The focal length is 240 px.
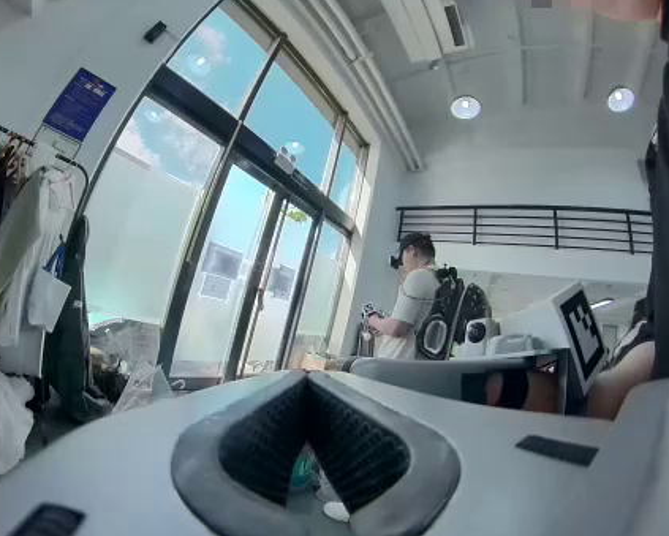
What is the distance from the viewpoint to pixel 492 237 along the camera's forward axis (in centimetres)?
413.0

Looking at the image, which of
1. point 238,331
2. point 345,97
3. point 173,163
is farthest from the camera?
point 345,97

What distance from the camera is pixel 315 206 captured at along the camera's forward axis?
3293 mm

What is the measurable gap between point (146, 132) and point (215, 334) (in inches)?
79.16

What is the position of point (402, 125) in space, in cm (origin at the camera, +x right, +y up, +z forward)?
(134.0, 266.7, 410.2)

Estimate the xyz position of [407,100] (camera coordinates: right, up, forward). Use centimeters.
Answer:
(159.1, 344.2, 431.6)

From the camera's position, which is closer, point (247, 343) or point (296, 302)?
point (247, 343)

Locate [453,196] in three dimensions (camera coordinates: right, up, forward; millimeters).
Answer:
(2437, 1421, 4605)

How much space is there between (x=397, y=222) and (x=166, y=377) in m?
4.919

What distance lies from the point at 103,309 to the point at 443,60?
5.818 metres

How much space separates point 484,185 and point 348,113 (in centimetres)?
298.9

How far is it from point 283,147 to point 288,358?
272.3 cm

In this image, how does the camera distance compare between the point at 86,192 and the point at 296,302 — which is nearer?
the point at 86,192

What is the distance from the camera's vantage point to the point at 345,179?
400.5 centimetres

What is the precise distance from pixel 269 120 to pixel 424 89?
3.443m

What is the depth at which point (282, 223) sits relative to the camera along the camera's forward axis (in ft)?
9.321

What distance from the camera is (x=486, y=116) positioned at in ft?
14.213

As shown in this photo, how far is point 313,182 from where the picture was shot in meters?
3.291

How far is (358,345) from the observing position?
162.74 inches

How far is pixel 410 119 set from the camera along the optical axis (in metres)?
4.844

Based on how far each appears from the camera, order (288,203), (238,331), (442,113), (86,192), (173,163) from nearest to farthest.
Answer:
1. (86,192)
2. (173,163)
3. (238,331)
4. (288,203)
5. (442,113)

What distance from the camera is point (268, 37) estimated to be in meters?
2.272

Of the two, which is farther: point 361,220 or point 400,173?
point 400,173
